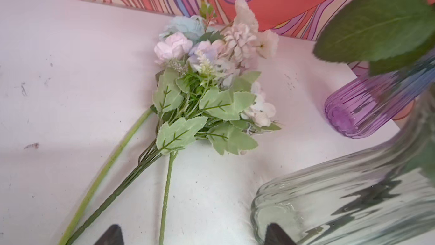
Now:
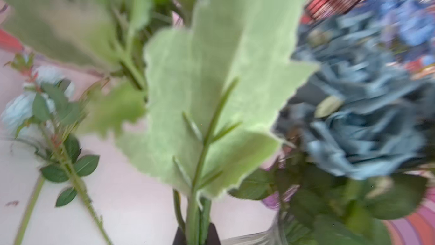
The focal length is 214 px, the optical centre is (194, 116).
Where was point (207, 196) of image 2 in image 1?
moved
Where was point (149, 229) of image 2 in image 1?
[200, 168]
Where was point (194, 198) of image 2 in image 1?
moved
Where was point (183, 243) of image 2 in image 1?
on the gripper
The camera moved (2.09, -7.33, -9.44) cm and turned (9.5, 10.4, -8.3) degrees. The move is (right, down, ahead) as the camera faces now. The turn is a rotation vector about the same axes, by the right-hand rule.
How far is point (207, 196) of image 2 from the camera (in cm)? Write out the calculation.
Match in image 1: it moved, so can't triangulate
Depth by eye ≈ 7.3 cm
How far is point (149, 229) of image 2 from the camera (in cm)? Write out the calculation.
Match in image 1: (200, 168)
Lens distortion: small, but non-square pixels can throw off triangulation
Depth by eye ≈ 37.1 cm
